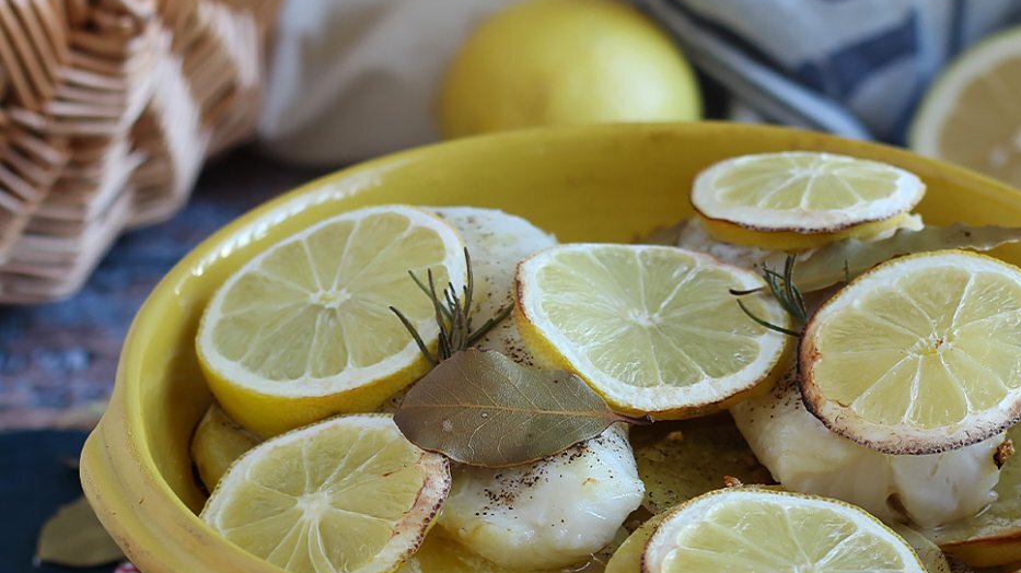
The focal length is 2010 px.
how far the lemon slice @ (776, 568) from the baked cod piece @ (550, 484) 6.0 cm.
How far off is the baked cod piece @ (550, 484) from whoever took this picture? 44.3 cm.
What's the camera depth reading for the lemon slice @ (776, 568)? 41.1 cm.
